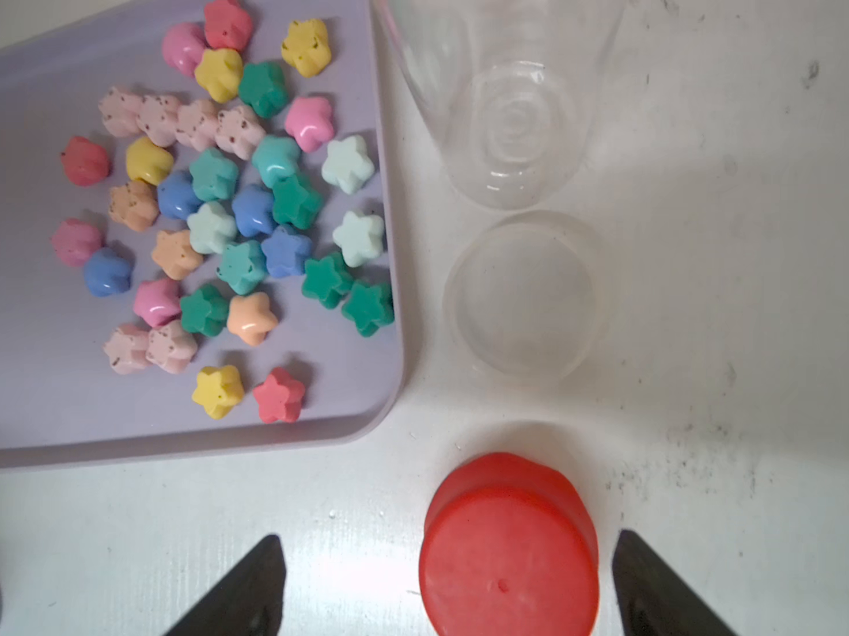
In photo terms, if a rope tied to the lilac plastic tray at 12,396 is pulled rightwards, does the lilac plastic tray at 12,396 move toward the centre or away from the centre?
toward the centre

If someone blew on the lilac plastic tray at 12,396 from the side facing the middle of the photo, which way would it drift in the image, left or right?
left

